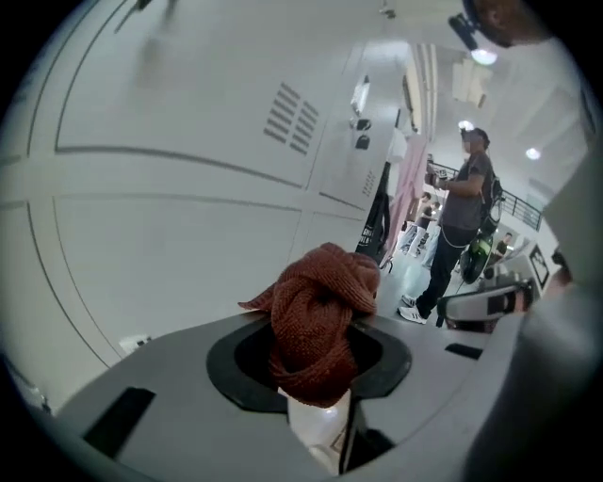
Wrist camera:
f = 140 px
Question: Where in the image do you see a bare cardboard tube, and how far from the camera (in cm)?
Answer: I can't find the bare cardboard tube in this picture.

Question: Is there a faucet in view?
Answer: No.

